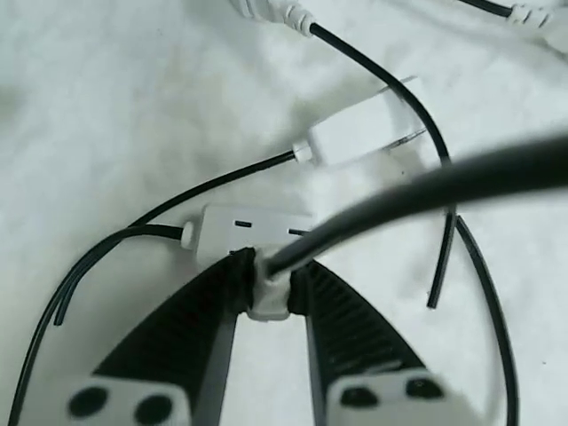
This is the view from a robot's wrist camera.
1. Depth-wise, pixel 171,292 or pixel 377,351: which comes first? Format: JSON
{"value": "pixel 377,351"}
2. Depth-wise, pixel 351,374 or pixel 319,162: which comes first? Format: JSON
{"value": "pixel 351,374"}
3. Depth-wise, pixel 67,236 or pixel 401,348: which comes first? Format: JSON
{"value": "pixel 401,348"}
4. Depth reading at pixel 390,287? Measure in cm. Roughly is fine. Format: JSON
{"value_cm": 17}
